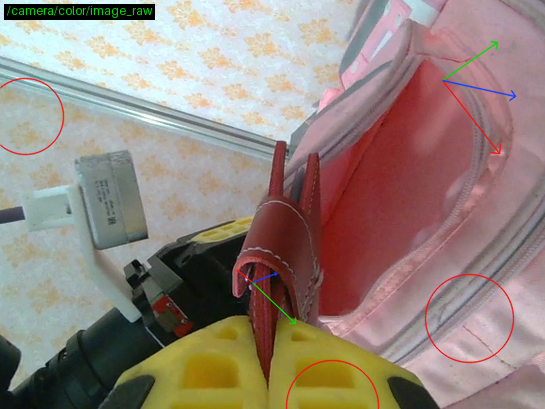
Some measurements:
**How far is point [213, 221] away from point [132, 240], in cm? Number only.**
63.6

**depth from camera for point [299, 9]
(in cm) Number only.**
50.7

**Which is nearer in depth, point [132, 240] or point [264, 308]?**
point [264, 308]

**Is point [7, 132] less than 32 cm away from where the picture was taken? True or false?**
False

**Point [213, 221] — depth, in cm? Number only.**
79.8

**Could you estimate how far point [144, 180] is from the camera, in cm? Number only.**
76.3

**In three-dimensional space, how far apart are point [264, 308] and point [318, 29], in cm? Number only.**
53.6

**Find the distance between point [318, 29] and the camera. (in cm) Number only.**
53.5

